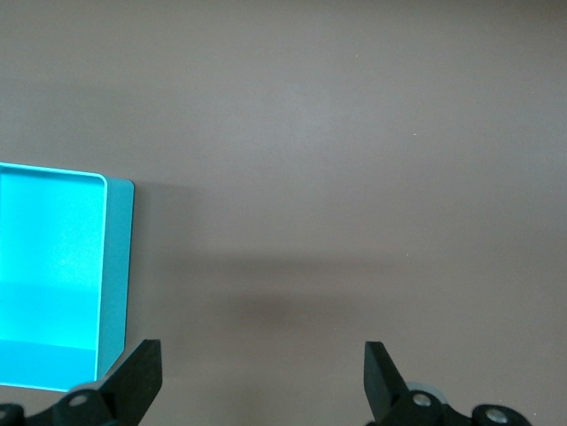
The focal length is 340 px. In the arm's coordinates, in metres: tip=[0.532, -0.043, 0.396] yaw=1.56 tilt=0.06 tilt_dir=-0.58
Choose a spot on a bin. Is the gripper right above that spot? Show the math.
Bin: pixel (116, 267)
Where the gripper would land: (287, 223)
Offset right in the picture ≈ -0.249 m
Offset up in the picture ≈ -0.054 m
Picture right, in the arm's axes = (cos(yaw), sin(yaw)) = (cos(1.56), sin(1.56)) = (0.011, 1.000)
Picture up, in the arm's axes = (-sin(yaw), cos(yaw)) = (-1.000, 0.011)
Move = offset right × picture right + offset up × picture up = -0.249 × (0.011, 1.000) + (-0.054) × (-1.000, 0.011) = (0.051, -0.250) m
Target = tip + move = (0.532, -0.043) + (0.051, -0.250) = (0.583, -0.293) m
Distance to move = √(0.051² + (-0.250)²) = 0.255 m
Lined up (within 0.02 m)? 0.255 ≥ 0.02, so no
